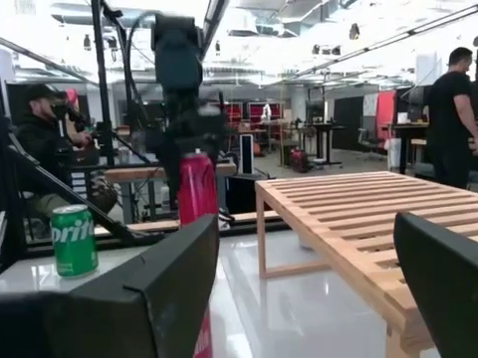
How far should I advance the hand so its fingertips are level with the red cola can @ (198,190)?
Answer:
Still 39.5 cm.
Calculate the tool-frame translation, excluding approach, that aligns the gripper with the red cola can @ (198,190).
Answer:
The sideways and vertical offset from the gripper's axis to the red cola can @ (198,190) is 13.5 cm to the left and 14.9 cm down.
